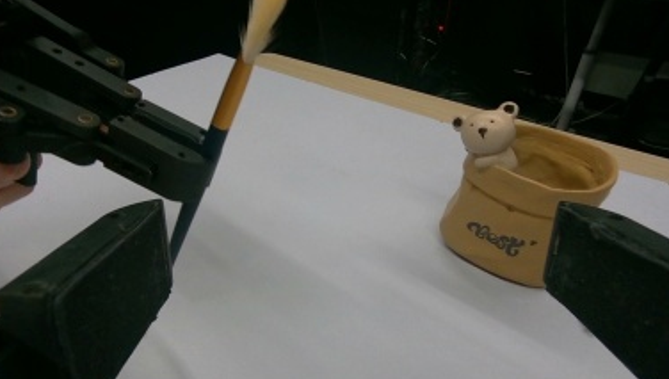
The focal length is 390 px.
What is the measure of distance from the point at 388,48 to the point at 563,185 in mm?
1491

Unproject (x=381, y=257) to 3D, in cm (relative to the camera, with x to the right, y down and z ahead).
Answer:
(3.2, 4.6, 26.6)

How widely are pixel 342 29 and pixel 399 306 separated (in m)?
1.509

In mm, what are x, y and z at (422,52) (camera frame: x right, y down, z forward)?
(426, -666, 1886)

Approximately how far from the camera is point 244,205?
0.313 meters

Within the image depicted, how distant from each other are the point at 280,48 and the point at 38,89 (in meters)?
1.551

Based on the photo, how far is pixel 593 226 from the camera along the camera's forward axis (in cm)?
7.8

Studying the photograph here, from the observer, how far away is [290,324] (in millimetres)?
225

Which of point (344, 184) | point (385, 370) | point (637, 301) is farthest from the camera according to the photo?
point (344, 184)

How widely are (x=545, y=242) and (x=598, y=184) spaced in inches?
1.77

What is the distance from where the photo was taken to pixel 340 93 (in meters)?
0.491

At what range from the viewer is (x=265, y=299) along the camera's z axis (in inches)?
9.41

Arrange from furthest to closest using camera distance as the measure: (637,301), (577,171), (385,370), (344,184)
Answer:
(344,184), (577,171), (385,370), (637,301)

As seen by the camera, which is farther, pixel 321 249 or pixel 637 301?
pixel 321 249

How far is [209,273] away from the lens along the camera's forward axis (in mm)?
256

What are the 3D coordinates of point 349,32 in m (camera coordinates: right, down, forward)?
(0.060, -0.638, 1.572)

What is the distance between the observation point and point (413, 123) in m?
0.423

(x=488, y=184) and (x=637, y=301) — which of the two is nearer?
(x=637, y=301)

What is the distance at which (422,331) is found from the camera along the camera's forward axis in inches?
8.68

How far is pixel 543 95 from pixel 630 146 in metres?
1.042

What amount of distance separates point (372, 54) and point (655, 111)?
1003 mm

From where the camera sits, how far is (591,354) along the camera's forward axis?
0.684 ft

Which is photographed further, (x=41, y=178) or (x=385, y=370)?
(x=41, y=178)
